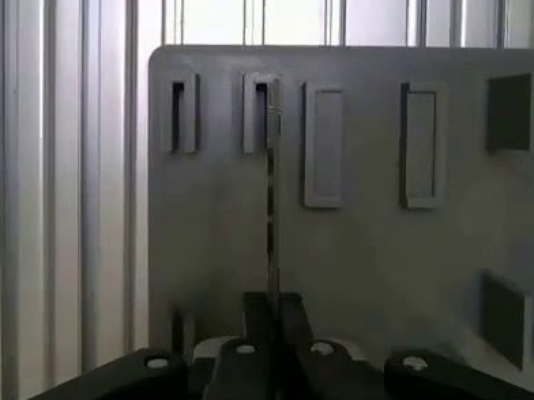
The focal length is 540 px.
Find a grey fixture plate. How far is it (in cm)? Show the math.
Position in the image: (387, 267)
Edges: (367, 352), (369, 48)
Size in the image = √((369 − 367)² + (352 − 48)²) = 304 px
True size ≈ 14.6 cm
Depth = focal length × true size ÷ size in the image = 540 × 14.6 ÷ 304 = 25.9 cm
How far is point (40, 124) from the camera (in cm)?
26.0
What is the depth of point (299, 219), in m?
0.26
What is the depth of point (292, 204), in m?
0.26
